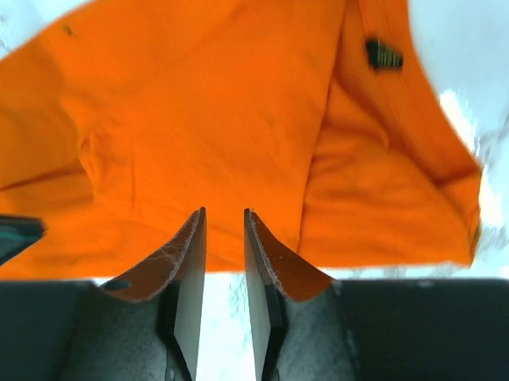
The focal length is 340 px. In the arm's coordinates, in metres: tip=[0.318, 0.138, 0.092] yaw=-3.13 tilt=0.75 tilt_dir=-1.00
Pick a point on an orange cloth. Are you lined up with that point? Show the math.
Orange cloth: pixel (213, 85)
Going straight down, the gripper lands at: (274, 179)
Offset right in the picture ≈ -0.041 m
Offset up in the picture ≈ 0.055 m
Picture right, in the arm's axes = (cos(yaw), sin(yaw)) = (cos(-3.13), sin(-3.13)) = (-1.000, -0.012)
Picture up, in the arm's axes = (-sin(yaw), cos(yaw)) = (0.012, -1.000)
Move = offset right · picture right + offset up · picture up = -0.041 · (-1.000, -0.012) + 0.055 · (0.012, -1.000) = (0.042, -0.055) m
Goal = tip + move = (0.318, 0.138) + (0.042, -0.055) = (0.360, 0.083) m
Length of the move = √(0.042² + (-0.055)²) = 0.069 m
Lined up (within 0.02 m)? 0.069 ≥ 0.02, so no
